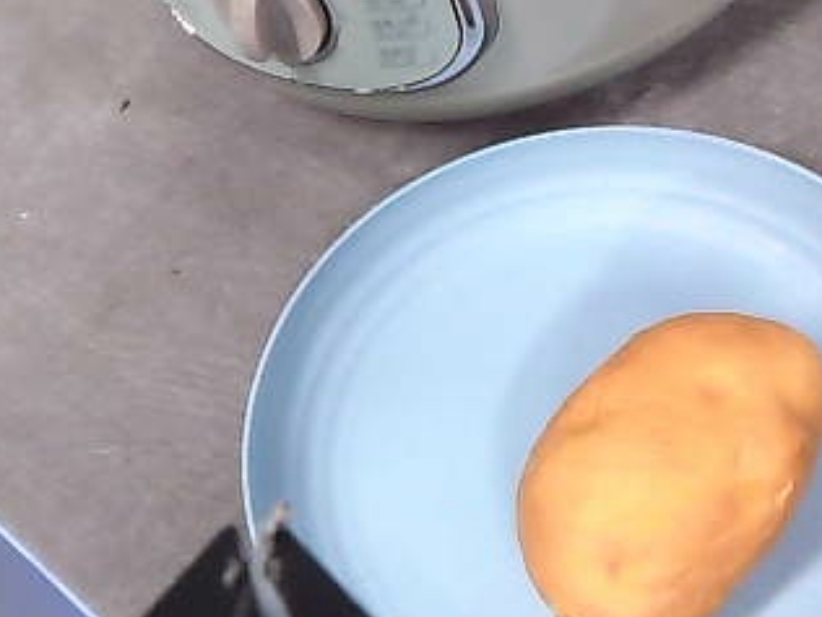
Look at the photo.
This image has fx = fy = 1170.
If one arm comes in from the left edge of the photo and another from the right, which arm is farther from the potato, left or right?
left

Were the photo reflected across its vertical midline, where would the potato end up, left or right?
left

